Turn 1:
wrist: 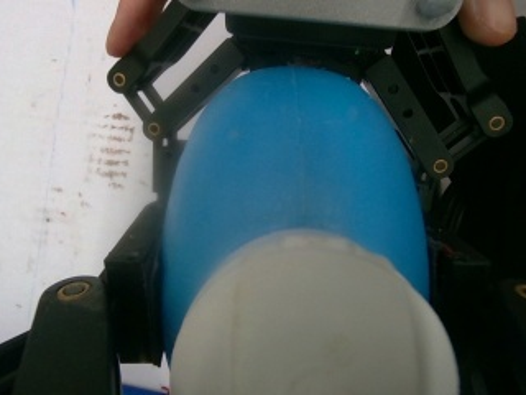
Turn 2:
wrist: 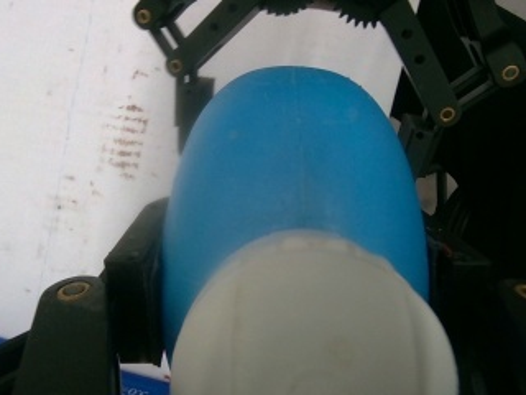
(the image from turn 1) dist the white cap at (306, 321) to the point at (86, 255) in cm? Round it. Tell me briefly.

Roughly 35 cm.

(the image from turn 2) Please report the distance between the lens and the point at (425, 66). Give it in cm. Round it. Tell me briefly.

Looks like 13 cm.

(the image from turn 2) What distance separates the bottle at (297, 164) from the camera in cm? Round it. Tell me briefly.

The camera is 7 cm from the bottle at (297, 164).

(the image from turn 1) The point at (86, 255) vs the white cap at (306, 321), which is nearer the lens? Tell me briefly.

Going with the white cap at (306, 321).

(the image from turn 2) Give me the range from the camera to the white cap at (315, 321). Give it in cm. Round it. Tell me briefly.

That's 5 cm.

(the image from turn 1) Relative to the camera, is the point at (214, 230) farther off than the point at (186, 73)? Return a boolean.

false

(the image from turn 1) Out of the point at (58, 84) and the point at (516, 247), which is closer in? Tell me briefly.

That would be the point at (58, 84).

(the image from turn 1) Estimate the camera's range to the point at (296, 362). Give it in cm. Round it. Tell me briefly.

Roughly 5 cm.

